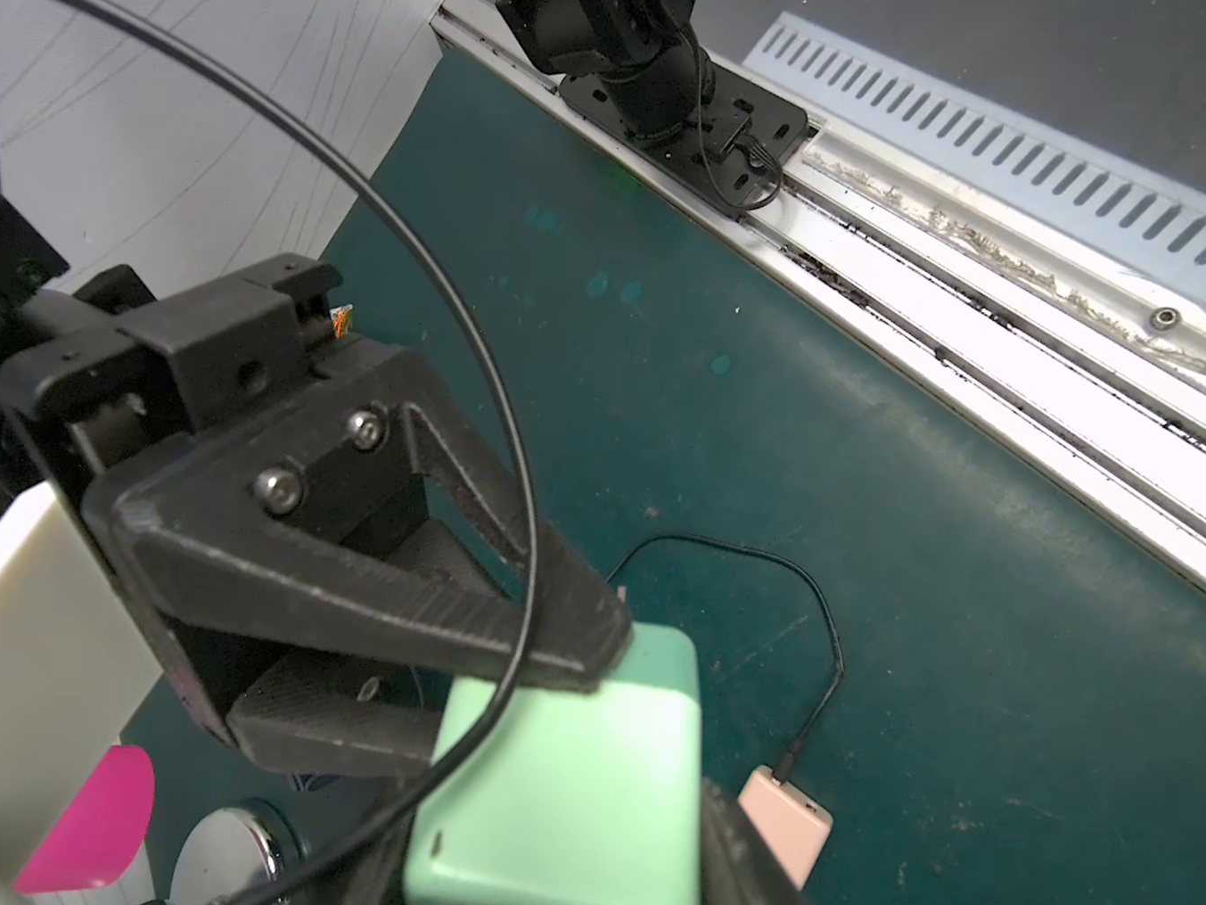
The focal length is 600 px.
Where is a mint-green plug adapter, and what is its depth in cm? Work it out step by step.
Location: (557, 839)
Edges: (421, 807), (699, 810)
Size in the image = √((699 - 421)² + (810 - 807)²) = 278 px
Physical size ≈ 3.7 cm
Depth = focal length × physical size / size in the image = 600 × 3.7 / 278 = 8.0 cm
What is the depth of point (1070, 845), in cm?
25.5
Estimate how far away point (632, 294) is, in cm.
41.3
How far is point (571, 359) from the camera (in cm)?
42.7
